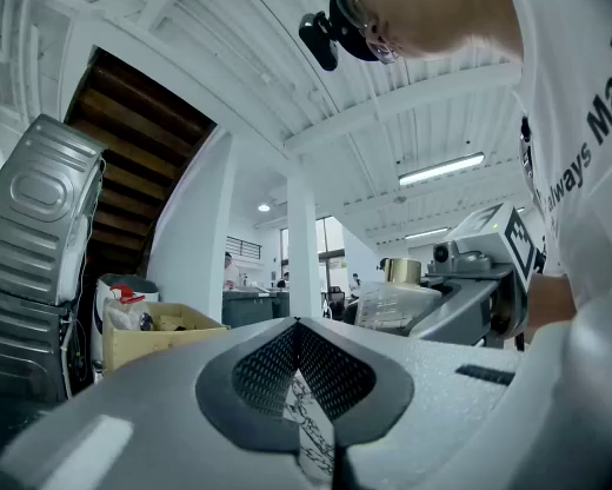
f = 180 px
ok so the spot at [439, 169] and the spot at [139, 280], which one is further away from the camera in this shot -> spot at [439, 169]
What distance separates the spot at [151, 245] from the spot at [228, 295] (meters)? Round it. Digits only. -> 1.9
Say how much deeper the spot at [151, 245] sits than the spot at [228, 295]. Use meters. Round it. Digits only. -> 0.8
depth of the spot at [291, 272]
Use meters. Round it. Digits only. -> 1.8
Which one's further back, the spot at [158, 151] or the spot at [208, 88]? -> spot at [158, 151]
